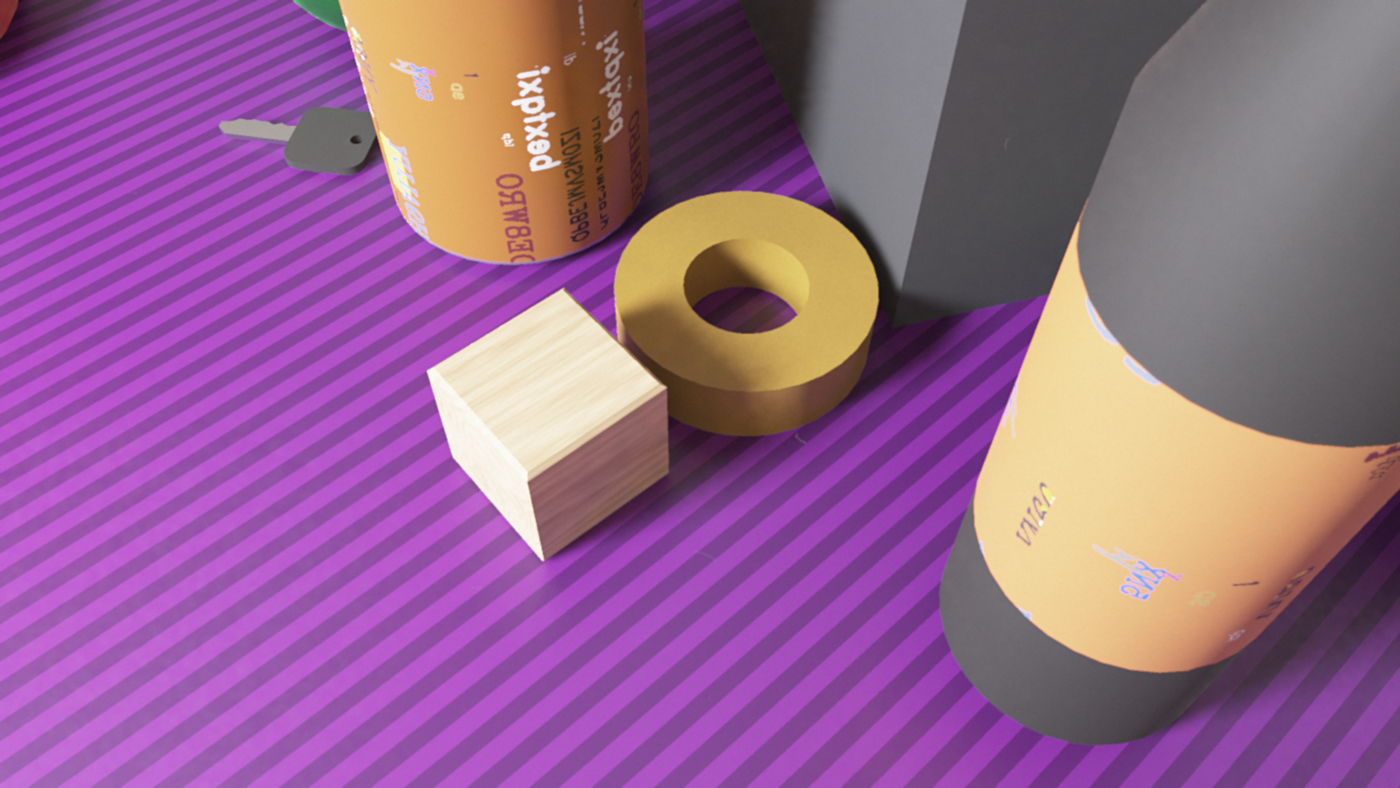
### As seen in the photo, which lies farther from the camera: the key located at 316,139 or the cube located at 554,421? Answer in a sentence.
Checking the key located at 316,139 against the cube located at 554,421, the farther from the camera turns out to be the key.

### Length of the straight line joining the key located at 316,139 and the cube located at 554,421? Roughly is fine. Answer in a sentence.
The distance from the key located at 316,139 to the cube located at 554,421 is 6 inches.

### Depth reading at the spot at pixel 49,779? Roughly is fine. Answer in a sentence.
The estimated depth of the spot at pixel 49,779 from the camera is 9 inches.

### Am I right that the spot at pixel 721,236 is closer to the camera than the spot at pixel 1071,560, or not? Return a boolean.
false

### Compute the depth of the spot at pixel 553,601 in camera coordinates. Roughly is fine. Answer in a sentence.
The spot at pixel 553,601 lies at roughly 10 inches from the camera.

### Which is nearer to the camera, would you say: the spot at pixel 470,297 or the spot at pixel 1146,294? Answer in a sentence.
Depth-wise, of the spot at pixel 470,297 and the spot at pixel 1146,294, the nearer is the spot at pixel 1146,294.

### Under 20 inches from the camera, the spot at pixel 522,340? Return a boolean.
true

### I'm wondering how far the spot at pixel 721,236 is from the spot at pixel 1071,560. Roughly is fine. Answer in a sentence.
The spot at pixel 721,236 lies at a distance from the spot at pixel 1071,560 of about 5 inches.

